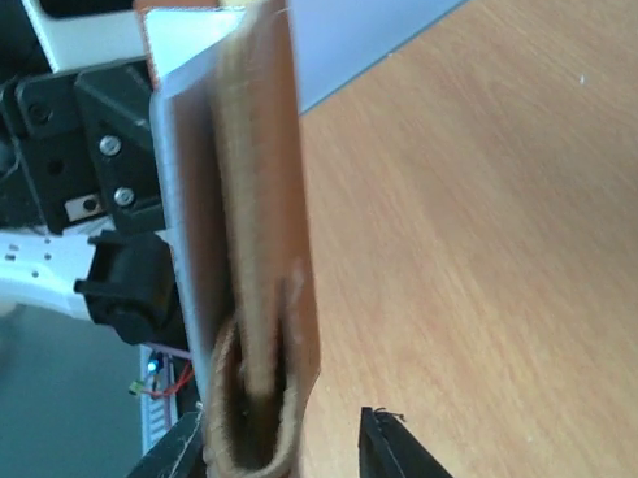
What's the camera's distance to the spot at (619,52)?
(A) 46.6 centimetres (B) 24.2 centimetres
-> (A) 46.6 centimetres
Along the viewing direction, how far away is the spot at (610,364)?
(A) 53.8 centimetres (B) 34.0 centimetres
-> (B) 34.0 centimetres
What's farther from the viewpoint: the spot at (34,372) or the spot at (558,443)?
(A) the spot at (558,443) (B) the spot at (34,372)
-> (B) the spot at (34,372)
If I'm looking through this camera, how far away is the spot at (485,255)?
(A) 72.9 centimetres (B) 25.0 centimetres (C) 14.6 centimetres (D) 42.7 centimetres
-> (D) 42.7 centimetres
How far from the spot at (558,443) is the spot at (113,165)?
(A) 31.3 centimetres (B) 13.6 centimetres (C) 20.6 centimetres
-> (A) 31.3 centimetres
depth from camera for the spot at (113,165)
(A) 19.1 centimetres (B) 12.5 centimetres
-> (A) 19.1 centimetres
